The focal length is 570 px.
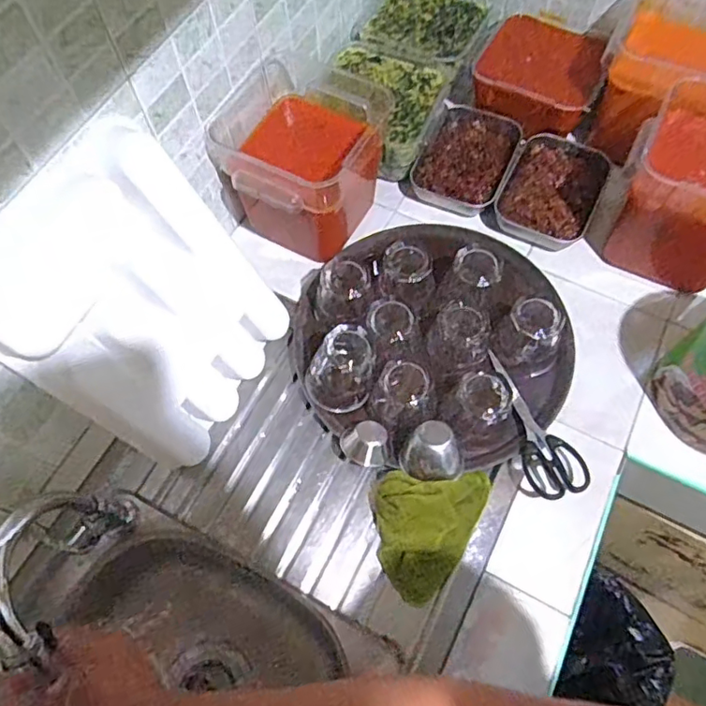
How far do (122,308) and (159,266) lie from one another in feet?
0.182

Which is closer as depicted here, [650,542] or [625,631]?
[650,542]

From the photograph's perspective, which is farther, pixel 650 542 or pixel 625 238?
pixel 650 542

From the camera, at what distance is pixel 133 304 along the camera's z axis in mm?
563

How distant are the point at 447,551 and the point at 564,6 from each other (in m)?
0.798

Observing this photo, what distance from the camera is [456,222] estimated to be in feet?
2.693

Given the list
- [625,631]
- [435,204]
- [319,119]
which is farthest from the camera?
[625,631]

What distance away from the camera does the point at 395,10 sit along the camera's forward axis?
90.8 cm

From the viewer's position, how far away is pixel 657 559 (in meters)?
0.902

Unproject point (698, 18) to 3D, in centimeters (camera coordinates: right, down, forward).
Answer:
(47.1, -45.7, 77.6)

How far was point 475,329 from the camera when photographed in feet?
2.213

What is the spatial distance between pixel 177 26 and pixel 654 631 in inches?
48.53

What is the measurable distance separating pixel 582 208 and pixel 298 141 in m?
0.400

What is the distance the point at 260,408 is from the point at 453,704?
44.0 cm

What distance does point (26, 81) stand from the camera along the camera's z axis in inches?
17.54

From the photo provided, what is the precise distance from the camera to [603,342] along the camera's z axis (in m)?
0.721

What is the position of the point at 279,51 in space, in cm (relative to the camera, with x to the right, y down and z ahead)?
(-9.5, -39.0, 73.8)

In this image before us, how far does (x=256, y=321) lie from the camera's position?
2.243 ft

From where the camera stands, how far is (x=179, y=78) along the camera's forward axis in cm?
59.5

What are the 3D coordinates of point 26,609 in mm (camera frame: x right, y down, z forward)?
(-346, 271, 603)

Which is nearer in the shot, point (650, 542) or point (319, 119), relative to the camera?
point (319, 119)

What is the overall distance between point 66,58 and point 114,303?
212mm

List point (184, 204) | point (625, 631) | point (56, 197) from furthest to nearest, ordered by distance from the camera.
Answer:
point (625, 631) > point (184, 204) > point (56, 197)
